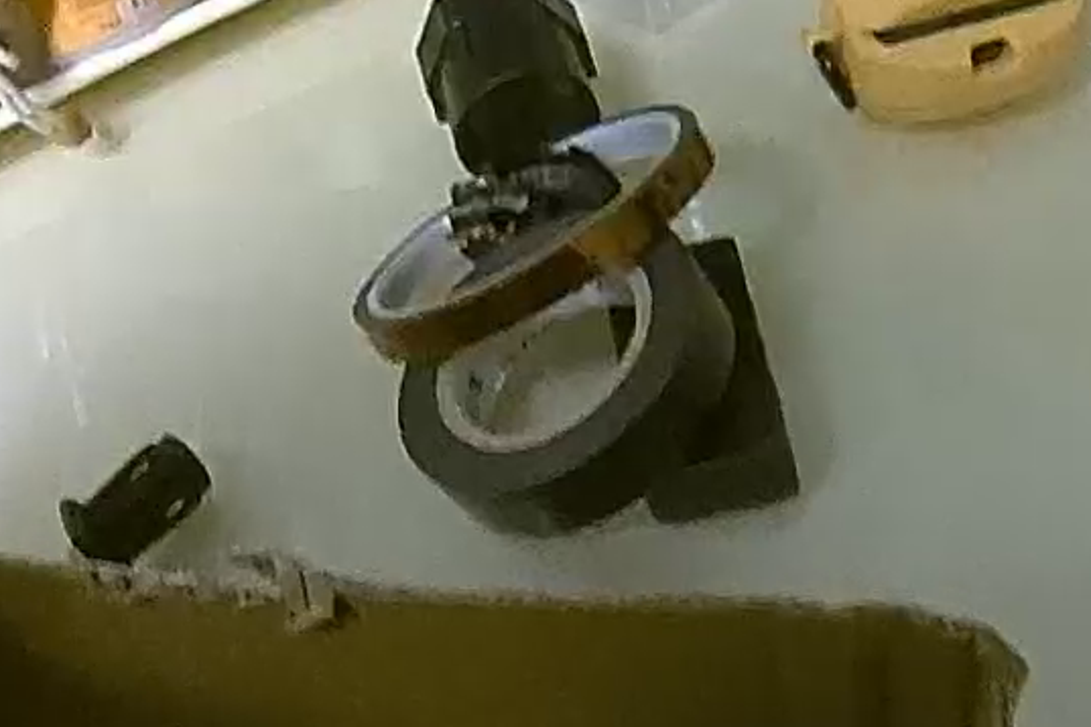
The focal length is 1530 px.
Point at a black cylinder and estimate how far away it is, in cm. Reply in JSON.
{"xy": [512, 63], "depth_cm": 36.5}
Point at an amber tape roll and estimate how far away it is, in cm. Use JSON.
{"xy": [533, 236], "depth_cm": 33.3}
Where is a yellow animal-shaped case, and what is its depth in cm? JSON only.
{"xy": [959, 13], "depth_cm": 36.0}
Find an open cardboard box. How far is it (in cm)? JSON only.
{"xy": [370, 663], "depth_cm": 24.0}
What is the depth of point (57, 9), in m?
0.413
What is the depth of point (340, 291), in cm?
37.8
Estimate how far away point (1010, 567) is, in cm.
30.8
